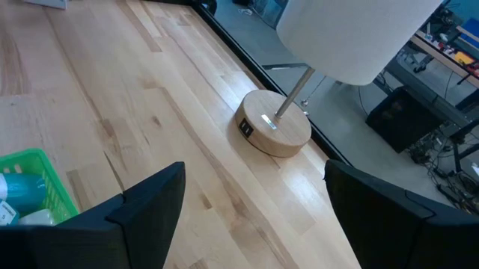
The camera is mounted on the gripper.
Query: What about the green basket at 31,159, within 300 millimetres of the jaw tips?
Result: yes
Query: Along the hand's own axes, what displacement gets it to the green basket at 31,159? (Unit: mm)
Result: It's 192 millimetres to the left, 41 millimetres down and 93 millimetres forward.
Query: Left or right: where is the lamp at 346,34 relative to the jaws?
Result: Should be right.
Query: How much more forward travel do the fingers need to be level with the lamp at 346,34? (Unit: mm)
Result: That'd be 191 millimetres.
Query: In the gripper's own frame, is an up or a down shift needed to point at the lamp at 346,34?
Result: In the tool frame, the vertical direction toward the lamp at 346,34 is up.
